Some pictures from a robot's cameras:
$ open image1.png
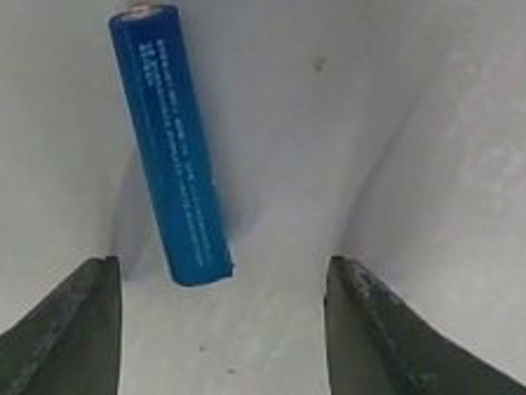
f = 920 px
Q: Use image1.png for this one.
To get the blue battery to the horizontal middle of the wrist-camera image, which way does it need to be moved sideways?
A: right
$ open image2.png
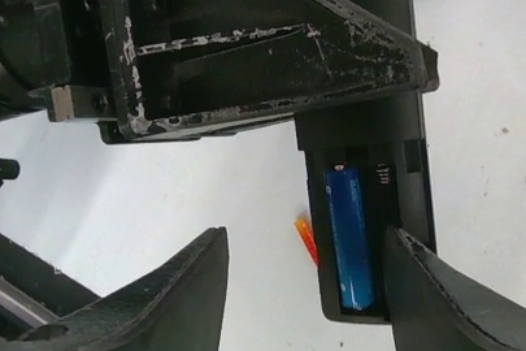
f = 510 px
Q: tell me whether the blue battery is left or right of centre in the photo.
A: right
